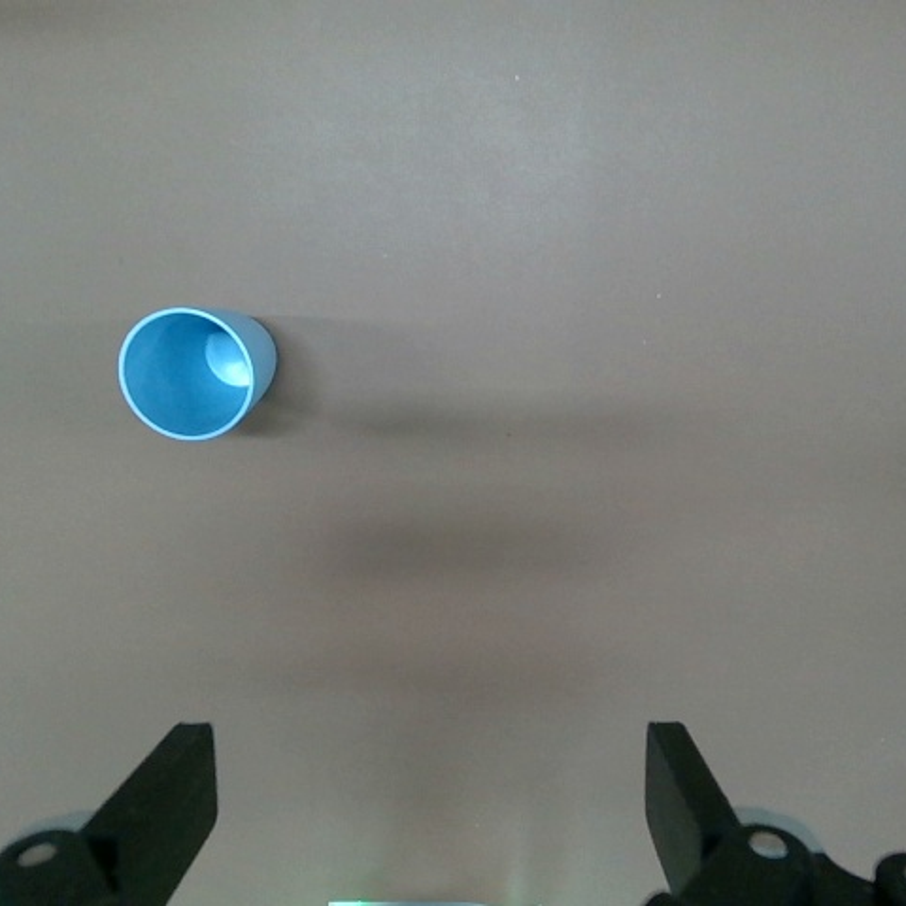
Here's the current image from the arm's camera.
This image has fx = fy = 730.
In the gripper's forward direction, the gap from the tips to the cup at (x=197, y=372) measures 13.9 inches.
Relative to the gripper, the cup at (x=197, y=372) is on the left.
